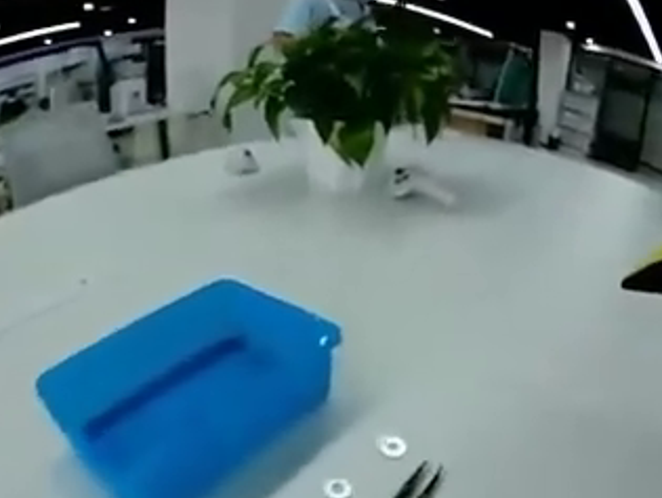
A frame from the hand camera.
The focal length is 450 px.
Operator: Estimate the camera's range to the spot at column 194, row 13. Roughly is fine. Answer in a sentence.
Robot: The distance from the camera to the spot at column 194, row 13 comes out to 304 cm.
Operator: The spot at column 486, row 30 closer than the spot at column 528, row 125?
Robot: No.
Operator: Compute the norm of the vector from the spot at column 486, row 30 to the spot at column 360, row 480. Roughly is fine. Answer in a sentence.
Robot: The distance separating the spot at column 486, row 30 and the spot at column 360, row 480 is roughly 589 cm.
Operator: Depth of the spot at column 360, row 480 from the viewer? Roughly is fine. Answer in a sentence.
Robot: The spot at column 360, row 480 appears at a camera distance of 23 cm.
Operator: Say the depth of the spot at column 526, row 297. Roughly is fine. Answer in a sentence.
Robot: Along the camera's viewing axis, the spot at column 526, row 297 is 43 cm out.
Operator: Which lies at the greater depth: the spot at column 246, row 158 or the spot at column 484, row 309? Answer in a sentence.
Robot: Between the spot at column 246, row 158 and the spot at column 484, row 309, the greater distance from the camera belongs to the spot at column 246, row 158.
